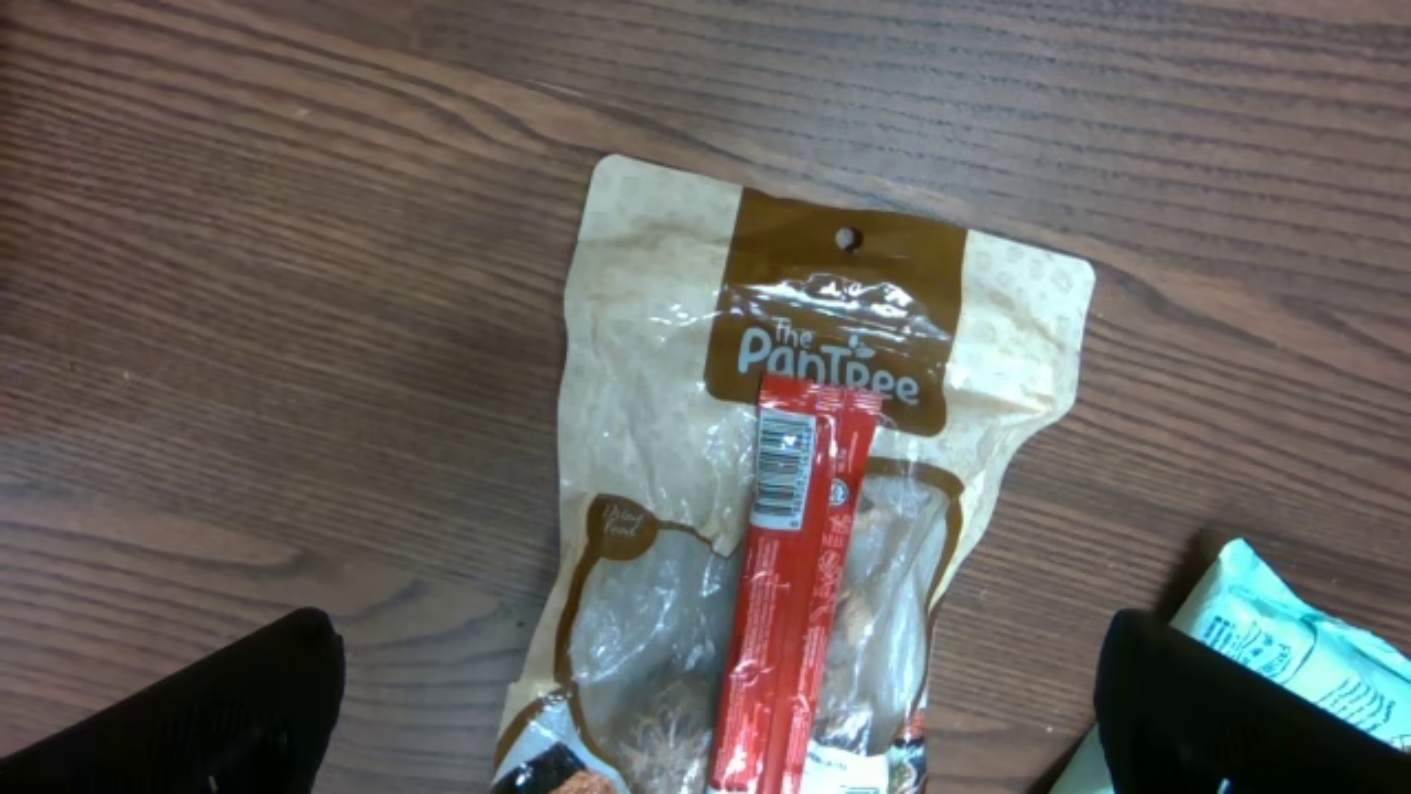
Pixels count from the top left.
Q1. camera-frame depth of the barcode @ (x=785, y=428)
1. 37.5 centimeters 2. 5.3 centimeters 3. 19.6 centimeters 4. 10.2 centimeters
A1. 3. 19.6 centimeters

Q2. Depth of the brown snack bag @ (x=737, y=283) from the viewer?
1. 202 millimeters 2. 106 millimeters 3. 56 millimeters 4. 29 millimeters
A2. 1. 202 millimeters

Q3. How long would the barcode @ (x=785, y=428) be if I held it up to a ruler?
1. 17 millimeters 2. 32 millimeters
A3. 2. 32 millimeters

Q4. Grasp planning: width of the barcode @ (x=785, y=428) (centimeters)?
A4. 1.5 centimeters

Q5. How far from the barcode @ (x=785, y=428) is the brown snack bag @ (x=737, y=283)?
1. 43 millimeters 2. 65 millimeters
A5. 1. 43 millimeters

